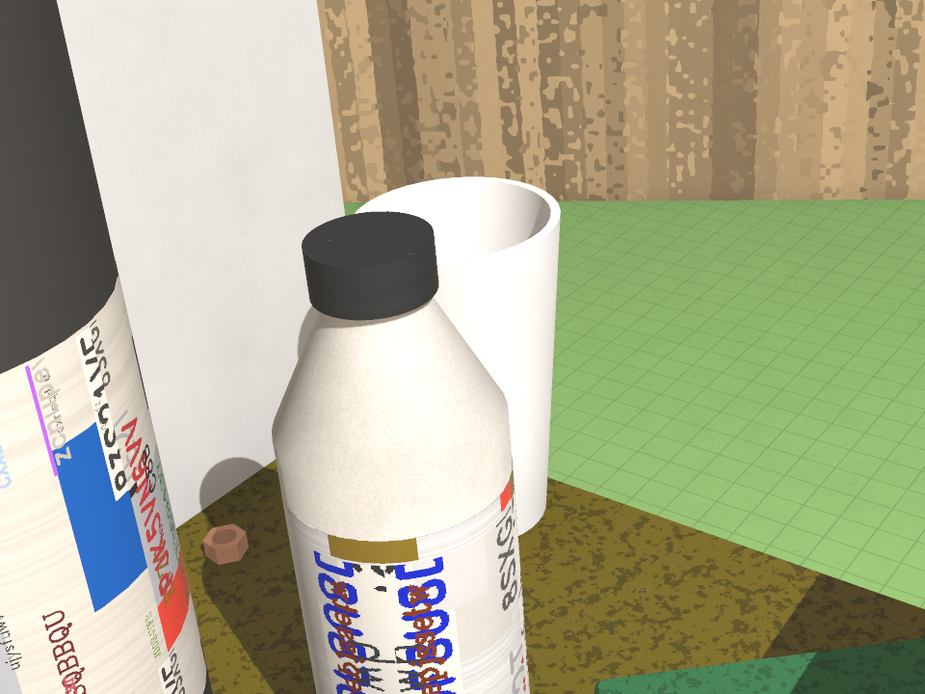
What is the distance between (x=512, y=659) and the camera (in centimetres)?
34.8

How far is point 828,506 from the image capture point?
188.0cm

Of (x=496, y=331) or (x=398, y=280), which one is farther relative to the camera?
(x=496, y=331)

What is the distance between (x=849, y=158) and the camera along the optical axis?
8.959 ft

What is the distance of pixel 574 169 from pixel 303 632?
2476mm

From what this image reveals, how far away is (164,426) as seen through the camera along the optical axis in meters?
0.47

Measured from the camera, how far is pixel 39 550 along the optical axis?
286 millimetres

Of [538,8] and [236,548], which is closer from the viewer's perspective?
[236,548]

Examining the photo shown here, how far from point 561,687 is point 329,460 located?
131 millimetres

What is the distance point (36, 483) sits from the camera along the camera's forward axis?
0.919ft

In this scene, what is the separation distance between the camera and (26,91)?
0.26 m

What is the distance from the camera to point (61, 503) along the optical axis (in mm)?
286

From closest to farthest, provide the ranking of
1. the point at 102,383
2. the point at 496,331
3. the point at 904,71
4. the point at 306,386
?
the point at 102,383 < the point at 306,386 < the point at 496,331 < the point at 904,71

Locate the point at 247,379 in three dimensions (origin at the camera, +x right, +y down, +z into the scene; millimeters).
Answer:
(-78, 12, 494)

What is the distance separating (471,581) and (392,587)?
0.064ft

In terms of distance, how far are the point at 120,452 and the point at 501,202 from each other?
0.624 feet

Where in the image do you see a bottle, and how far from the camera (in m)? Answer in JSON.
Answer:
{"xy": [398, 477], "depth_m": 0.304}

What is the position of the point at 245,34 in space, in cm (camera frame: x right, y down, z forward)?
(-7.2, -10.4, 45.3)
